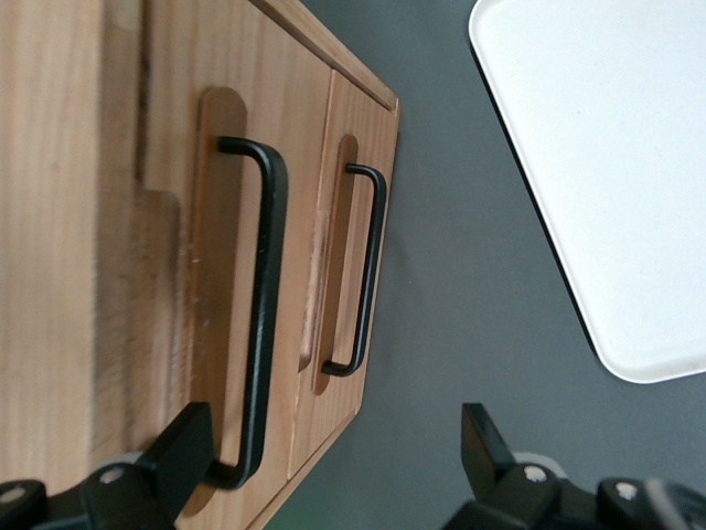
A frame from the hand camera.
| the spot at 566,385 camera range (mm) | 413 |
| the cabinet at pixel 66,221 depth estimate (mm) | 145 |
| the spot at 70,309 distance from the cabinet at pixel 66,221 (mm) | 31 |
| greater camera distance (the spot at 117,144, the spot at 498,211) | spot at 498,211 |
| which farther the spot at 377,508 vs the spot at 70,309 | spot at 377,508 |
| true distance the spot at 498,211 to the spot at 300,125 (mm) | 239 |
